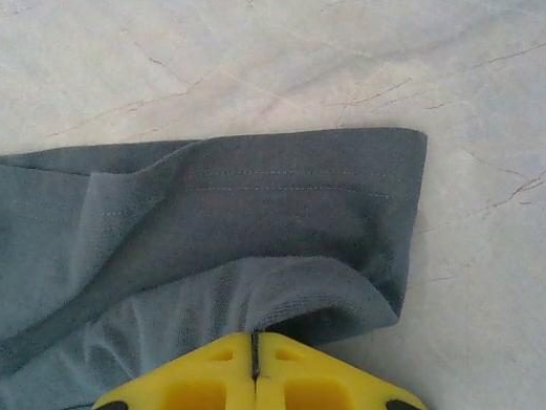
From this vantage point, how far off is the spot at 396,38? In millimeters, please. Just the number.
140
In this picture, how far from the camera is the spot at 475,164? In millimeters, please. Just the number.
140
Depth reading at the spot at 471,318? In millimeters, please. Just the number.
147
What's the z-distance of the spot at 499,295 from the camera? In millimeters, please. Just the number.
144
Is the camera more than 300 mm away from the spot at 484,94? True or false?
False
